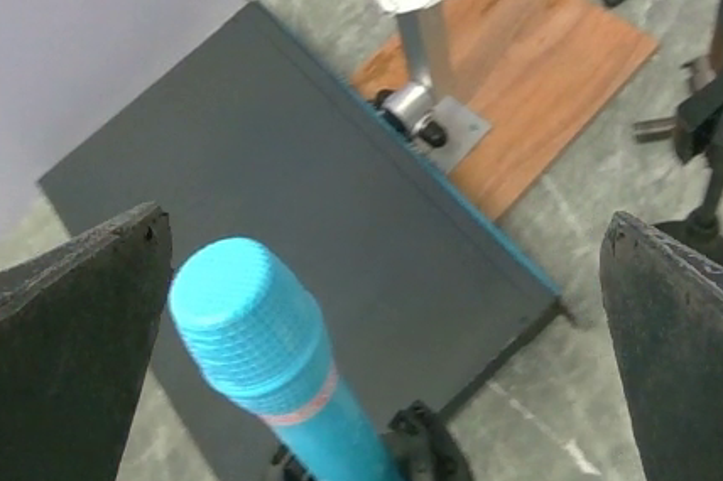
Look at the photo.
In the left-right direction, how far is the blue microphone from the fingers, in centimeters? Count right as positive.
-4.7
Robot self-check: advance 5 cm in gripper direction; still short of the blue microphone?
No
